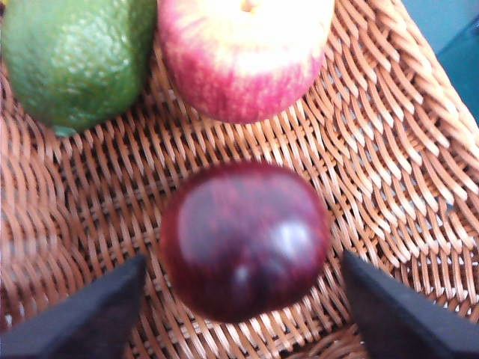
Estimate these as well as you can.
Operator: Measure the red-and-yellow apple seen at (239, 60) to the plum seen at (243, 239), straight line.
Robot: 6 centimeters.
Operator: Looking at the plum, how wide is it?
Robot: 6 centimeters.
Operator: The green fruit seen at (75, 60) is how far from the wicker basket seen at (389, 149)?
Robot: 14 centimeters.
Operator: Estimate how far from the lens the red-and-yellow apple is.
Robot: 12 centimeters.
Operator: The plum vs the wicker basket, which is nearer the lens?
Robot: The plum.
